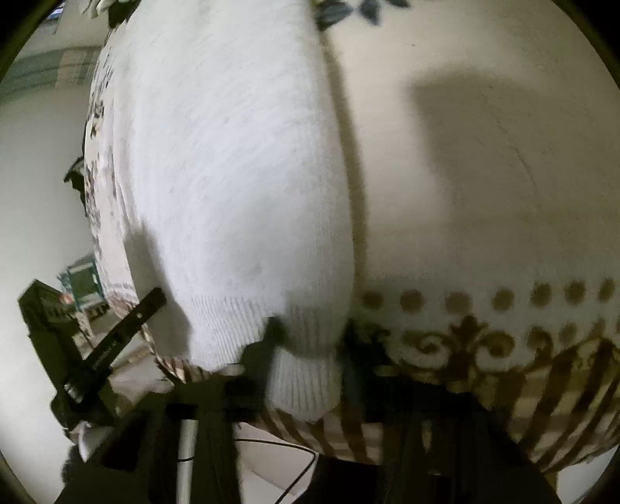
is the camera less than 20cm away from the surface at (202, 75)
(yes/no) Yes.
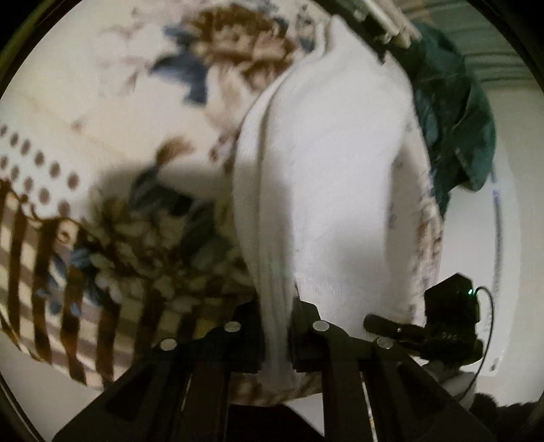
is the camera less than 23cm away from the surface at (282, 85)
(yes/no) Yes.
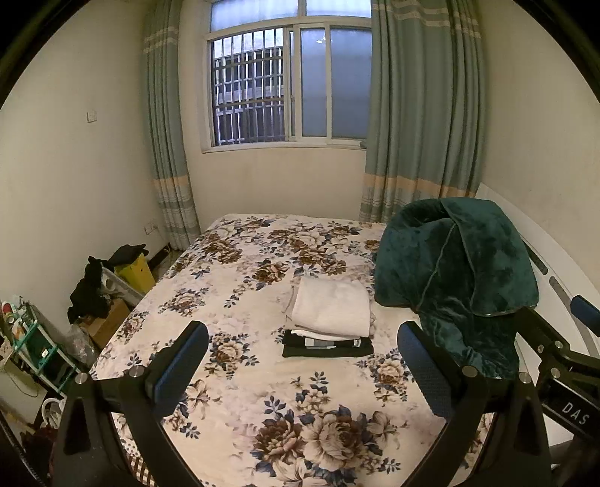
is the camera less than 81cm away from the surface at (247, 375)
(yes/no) Yes.
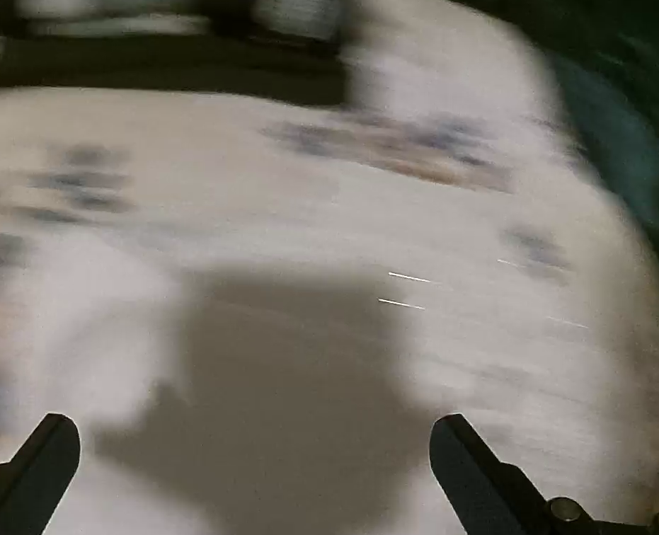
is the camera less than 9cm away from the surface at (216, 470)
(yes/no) No.
